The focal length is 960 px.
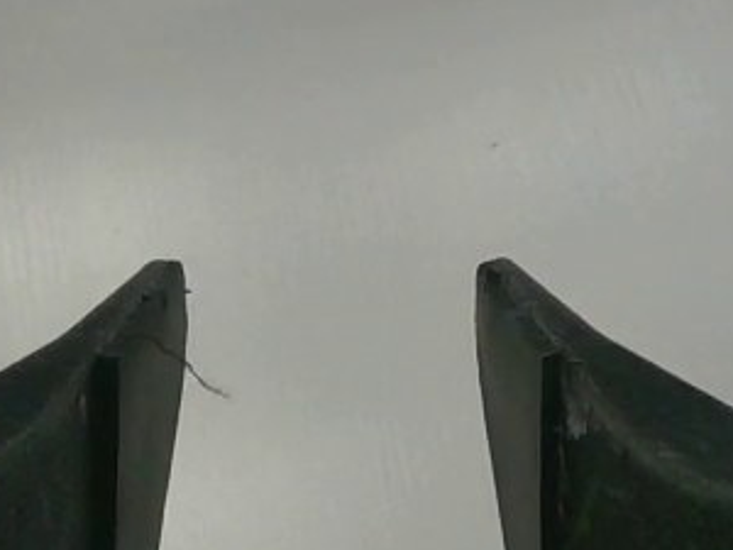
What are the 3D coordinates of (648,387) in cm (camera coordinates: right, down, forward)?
(2.7, 1.1, 9.5)

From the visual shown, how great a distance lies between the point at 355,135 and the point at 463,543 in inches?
5.46

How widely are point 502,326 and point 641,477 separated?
2.17 inches

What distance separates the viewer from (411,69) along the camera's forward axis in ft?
1.101

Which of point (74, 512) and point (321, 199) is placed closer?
point (74, 512)

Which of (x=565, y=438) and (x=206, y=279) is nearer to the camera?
(x=565, y=438)

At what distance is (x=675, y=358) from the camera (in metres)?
0.303

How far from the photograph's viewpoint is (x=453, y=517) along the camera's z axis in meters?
0.308

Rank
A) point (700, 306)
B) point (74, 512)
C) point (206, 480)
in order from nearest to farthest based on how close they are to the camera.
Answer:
1. point (74, 512)
2. point (700, 306)
3. point (206, 480)

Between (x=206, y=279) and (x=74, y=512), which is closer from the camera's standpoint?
(x=74, y=512)

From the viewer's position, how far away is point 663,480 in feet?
0.223

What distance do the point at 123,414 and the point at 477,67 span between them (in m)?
0.250

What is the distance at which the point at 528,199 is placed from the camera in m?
0.320

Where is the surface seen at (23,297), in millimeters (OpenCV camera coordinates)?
(-126, 8, 349)

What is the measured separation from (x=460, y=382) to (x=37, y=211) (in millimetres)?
168

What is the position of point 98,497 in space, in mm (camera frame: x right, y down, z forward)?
(-27, 22, 97)

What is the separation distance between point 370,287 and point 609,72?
10.9 cm

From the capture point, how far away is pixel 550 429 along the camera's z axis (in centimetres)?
9.9

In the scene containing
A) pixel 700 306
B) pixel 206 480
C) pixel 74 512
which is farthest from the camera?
pixel 206 480

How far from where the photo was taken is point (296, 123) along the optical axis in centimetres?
34.0

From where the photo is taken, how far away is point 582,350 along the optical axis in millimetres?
105

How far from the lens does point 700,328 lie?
30.3cm
